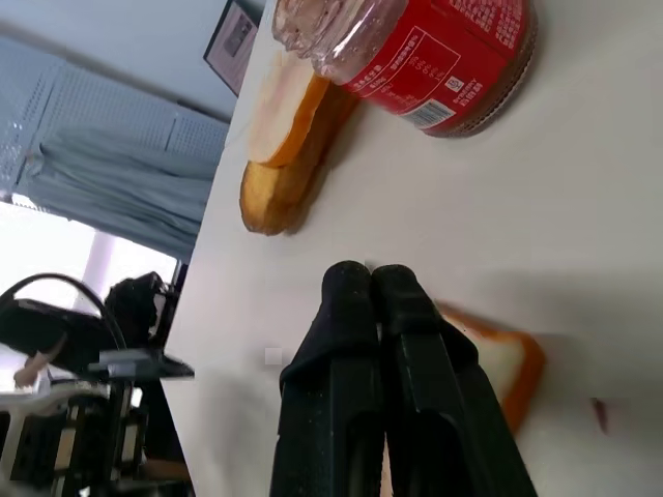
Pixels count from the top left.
Question: Estimate how far the spot at <116, 184> lies from the spot at <332, 270> in the physical scene.
Answer: 1485 mm

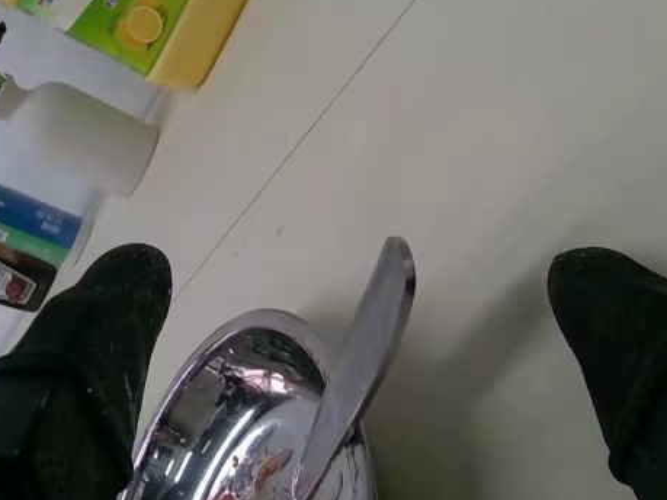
Question: Estimate how far the spot at <100, 175> lies from the spot at <518, 346> in the physical scene.
Answer: 486 mm

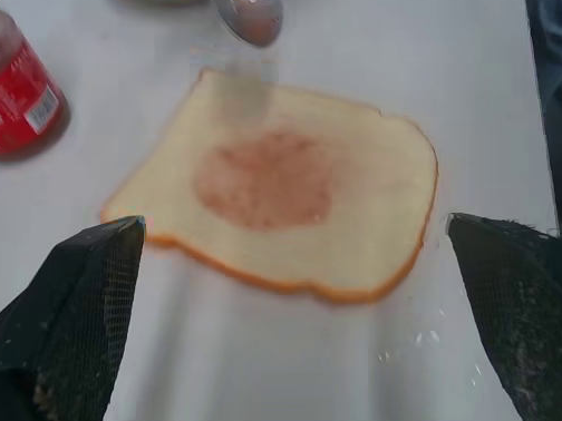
Question: Estimate how far the spot at <213, 419> lies from the spot at <502, 346> in the physical scene.
Answer: 113 mm

